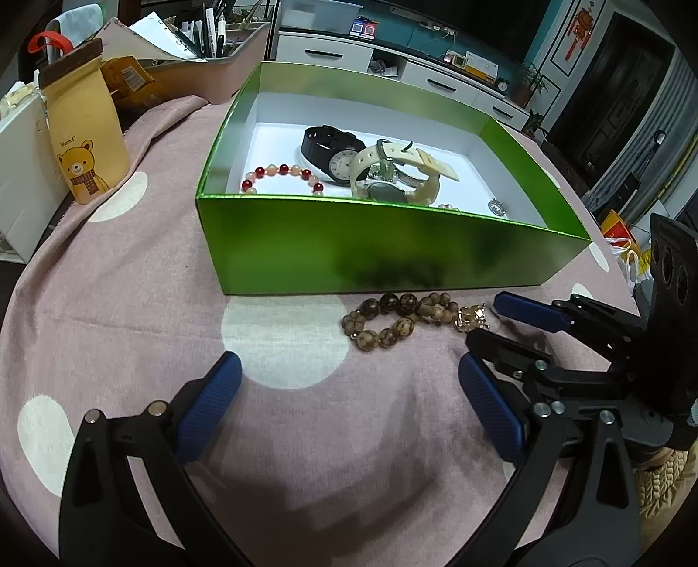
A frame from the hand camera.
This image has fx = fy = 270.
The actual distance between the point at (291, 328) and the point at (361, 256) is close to 0.05 m.
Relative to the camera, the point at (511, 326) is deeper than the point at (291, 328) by 0.04 m.
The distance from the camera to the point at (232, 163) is 0.14 m.
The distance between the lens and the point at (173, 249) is 0.15 m.
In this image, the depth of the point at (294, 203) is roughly 0.09 m.
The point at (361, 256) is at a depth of 0.13 m.
